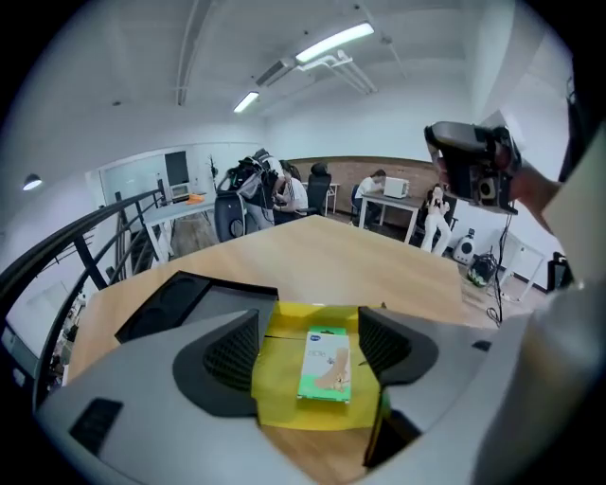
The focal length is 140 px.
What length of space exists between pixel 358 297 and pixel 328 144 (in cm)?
381.4

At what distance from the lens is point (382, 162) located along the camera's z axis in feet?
8.343

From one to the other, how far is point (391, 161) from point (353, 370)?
10.851 feet

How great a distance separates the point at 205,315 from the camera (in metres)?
0.192

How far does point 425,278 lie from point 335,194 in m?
3.587

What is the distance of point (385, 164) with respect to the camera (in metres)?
2.504

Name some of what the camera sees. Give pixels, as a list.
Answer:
- yellow open box (280,380)

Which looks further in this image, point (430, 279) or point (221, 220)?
point (221, 220)

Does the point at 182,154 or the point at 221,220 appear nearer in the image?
the point at 221,220

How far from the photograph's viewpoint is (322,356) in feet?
0.643

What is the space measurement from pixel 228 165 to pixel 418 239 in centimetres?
553.5

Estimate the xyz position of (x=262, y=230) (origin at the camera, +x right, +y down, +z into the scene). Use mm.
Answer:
(-203, -51, 669)

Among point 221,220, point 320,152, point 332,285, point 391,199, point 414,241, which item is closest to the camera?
point 332,285

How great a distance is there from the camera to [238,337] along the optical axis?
61 mm

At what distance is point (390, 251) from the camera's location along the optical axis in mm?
519

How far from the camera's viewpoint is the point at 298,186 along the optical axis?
1.553 m

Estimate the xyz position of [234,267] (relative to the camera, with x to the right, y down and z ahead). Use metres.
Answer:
(-0.218, 0.082, 0.412)

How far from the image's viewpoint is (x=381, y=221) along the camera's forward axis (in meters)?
2.952
